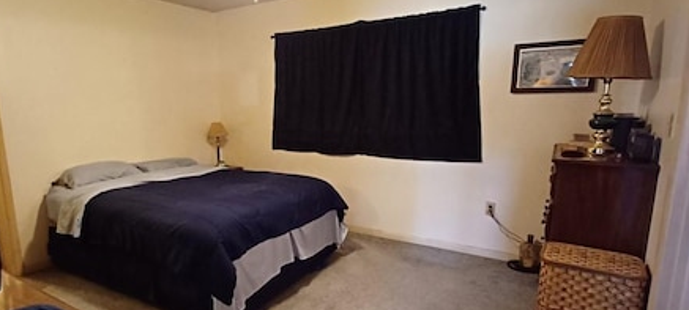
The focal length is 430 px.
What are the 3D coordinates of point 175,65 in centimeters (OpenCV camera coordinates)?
(-173, -91, 421)

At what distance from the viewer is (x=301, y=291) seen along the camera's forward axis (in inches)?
112

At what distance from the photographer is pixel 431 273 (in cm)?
325

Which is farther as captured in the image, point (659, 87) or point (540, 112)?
point (540, 112)

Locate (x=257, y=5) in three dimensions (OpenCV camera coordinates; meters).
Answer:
(-0.91, -1.53, 4.39)

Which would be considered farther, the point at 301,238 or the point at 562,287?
the point at 301,238

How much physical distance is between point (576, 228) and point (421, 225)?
1.63m

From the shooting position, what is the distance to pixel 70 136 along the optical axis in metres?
3.25

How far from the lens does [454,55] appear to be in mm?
3549

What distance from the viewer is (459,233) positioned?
12.2ft

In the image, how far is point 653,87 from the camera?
2.51 metres

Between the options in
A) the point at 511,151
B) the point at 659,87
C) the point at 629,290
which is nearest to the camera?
the point at 629,290

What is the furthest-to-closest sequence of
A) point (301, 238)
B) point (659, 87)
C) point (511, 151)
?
point (511, 151) > point (301, 238) > point (659, 87)

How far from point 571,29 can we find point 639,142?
1.24 metres

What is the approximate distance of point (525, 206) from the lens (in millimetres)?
3441

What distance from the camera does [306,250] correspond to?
297cm

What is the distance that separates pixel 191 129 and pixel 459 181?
275 centimetres

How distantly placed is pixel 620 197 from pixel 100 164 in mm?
3531

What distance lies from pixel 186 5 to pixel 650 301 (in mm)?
4281

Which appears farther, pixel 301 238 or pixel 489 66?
pixel 489 66

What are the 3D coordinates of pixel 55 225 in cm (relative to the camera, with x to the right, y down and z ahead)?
(-220, 54, 295)

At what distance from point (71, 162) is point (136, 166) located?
535 mm

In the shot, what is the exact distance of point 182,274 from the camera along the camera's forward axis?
2245mm
